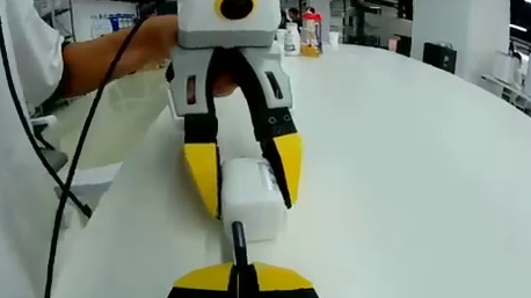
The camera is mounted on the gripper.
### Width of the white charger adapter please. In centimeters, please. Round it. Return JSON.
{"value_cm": 4}

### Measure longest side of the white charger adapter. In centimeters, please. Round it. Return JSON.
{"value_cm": 5}

